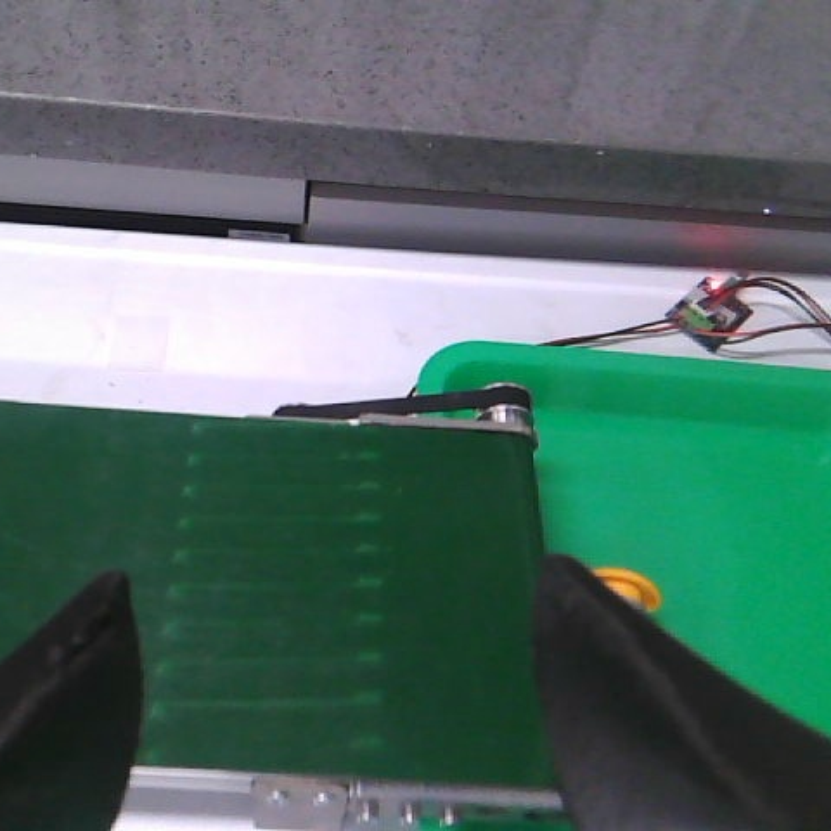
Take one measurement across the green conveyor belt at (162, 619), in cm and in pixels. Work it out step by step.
Real span ≈ 14.1 cm
Opposite edges: (155, 763), (174, 414)
Span in the image = √((174 - 155)² + (763 - 414)²) = 350 px
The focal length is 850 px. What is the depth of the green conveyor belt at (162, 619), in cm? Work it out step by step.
Depth = focal length · real span / span in the image = 850 · 14.1 / 350 = 34.2 cm
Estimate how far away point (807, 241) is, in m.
0.530
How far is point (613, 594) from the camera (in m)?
0.099
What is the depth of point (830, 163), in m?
0.466
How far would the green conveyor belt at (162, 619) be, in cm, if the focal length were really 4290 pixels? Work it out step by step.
Depth = focal length · real span / span in the image = 4290 · 14.1 / 350 = 172.8 cm
